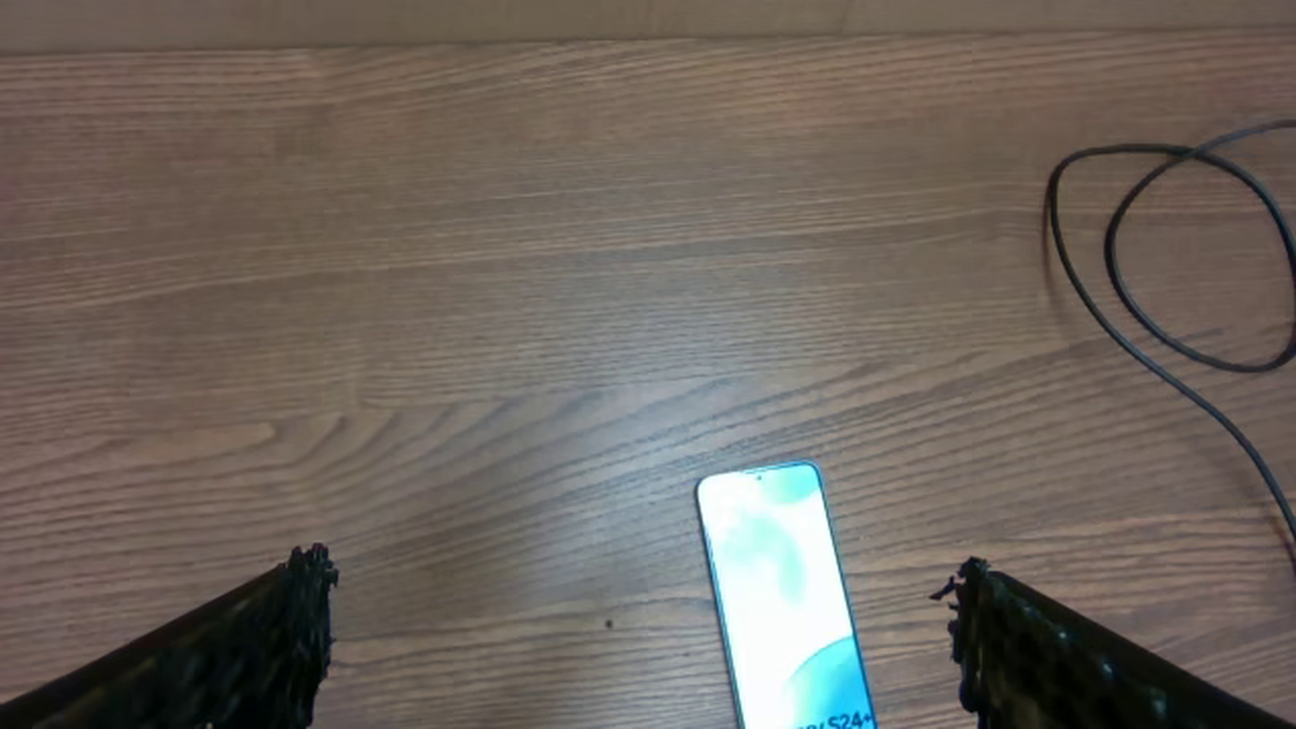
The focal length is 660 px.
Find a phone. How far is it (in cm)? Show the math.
Location: (762, 505)
Endpoints: (719, 616), (844, 592)
Apparent span = sqrt((844 - 719)^2 + (616 - 592)^2) = 127 px
Real span ≈ 7.4 cm
Distance from the camera = focal length * real span / apparent span = 660 * 7.4 / 127 = 38.5 cm
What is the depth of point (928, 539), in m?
0.400
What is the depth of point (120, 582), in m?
0.341
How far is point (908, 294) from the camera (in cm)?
44.4
